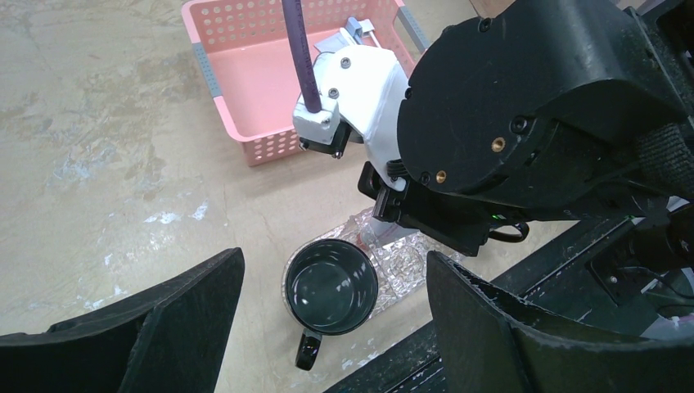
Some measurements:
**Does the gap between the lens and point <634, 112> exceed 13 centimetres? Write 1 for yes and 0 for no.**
0

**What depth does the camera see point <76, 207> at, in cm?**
Somewhere near 40 centimetres.

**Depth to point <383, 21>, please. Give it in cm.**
54 centimetres from the camera.

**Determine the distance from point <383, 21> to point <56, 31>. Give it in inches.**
My estimate is 18 inches.

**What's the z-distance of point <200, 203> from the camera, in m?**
Looks like 0.43 metres.

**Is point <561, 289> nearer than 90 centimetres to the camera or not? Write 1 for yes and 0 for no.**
1

